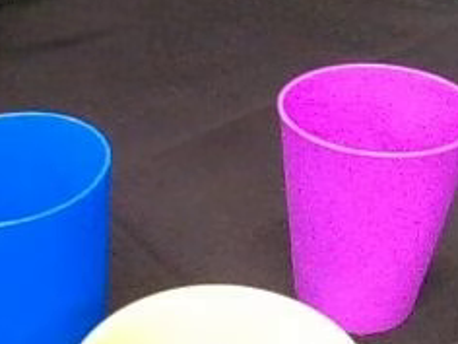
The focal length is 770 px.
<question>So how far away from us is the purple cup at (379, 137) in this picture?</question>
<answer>about 286mm</answer>
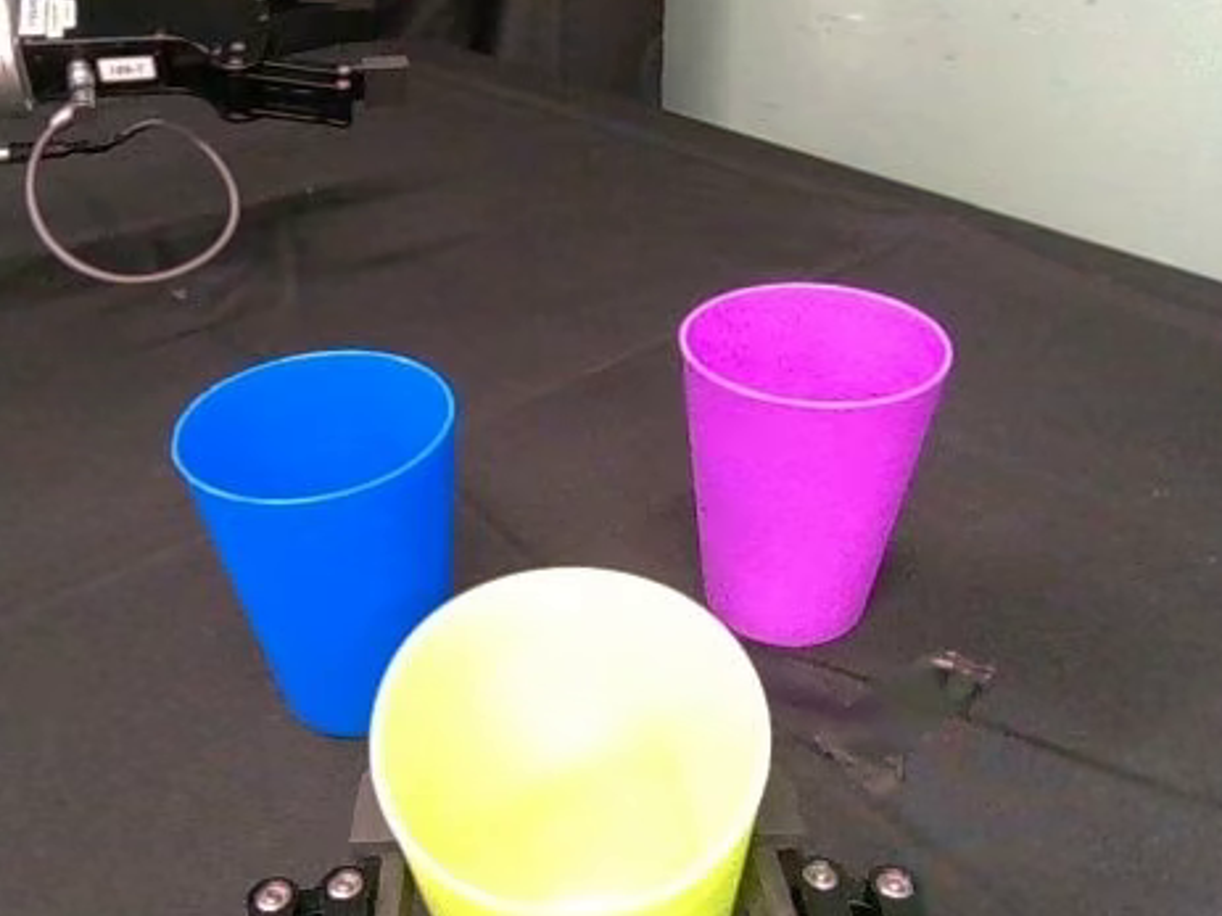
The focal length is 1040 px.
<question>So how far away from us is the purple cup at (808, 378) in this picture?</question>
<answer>about 290mm</answer>
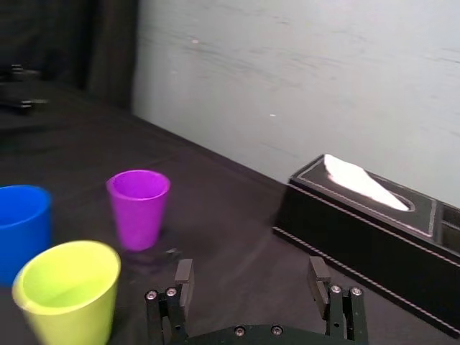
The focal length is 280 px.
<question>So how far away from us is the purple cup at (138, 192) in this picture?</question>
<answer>about 356mm</answer>
